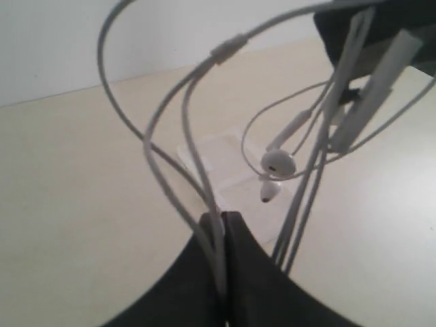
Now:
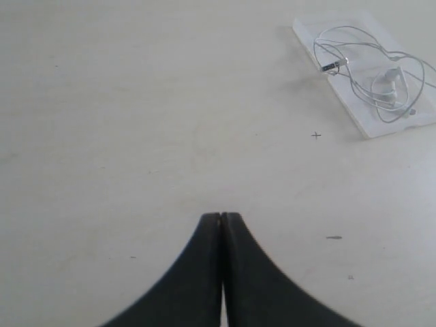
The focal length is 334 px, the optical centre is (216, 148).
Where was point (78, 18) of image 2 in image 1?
out of view
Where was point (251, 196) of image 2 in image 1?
out of view
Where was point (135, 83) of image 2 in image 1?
[26, 244]
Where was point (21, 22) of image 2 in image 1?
out of view
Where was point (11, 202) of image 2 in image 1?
out of view
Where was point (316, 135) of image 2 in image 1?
hidden
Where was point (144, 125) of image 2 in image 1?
[39, 290]
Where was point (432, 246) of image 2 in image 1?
out of view
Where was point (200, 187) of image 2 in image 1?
out of view
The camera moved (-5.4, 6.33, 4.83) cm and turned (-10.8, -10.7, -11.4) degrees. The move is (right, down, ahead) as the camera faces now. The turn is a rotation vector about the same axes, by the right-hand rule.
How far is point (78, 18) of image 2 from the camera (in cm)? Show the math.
Same point in image 1: out of view, so can't triangulate
Estimated depth ≈ 40.0 cm
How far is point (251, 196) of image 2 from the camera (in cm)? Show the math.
Same point in image 1: out of view, so can't triangulate
Estimated depth ≈ 29.4 cm
